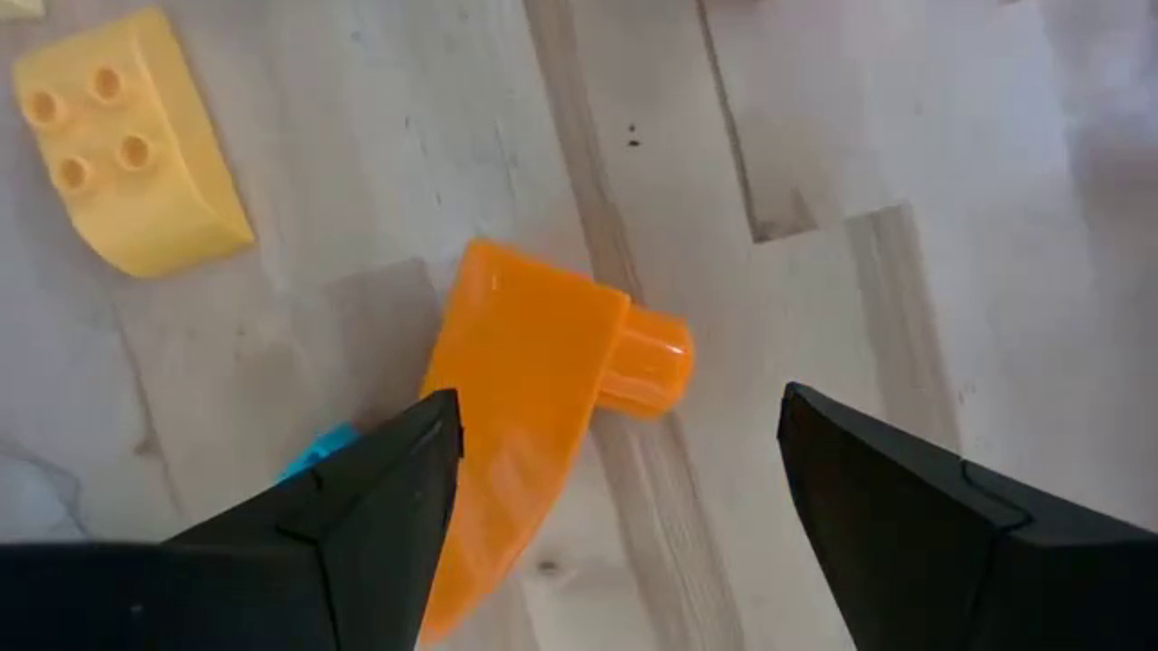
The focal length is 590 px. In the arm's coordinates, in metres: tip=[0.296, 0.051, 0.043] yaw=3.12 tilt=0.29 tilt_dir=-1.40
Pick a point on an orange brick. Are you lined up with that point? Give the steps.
Orange brick: pixel (534, 407)
Where the gripper would land: (628, 390)
Gap right in the image ≈ -0.021 m
Gap up in the image ≈ -0.002 m
Image right, in the arm's axes = (cos(yaw), sin(yaw)) = (cos(3.12), sin(3.12)) = (-1.000, 0.022)
Image up, in the arm's axes = (-sin(yaw), cos(yaw)) = (-0.022, -1.000)
Move = gap right × image right + gap up × image up = -0.021 × (-1.000, 0.022) + (-0.002) × (-0.022, -1.000) = (0.021, 0.002) m
Target = tip + move = (0.296, 0.051) + (0.021, 0.002) = (0.317, 0.053) m
Length of the move = √(0.021² + 0.002²) = 0.021 m
Lined up (within 0.02 m)? 0.021 ≥ 0.02, so no
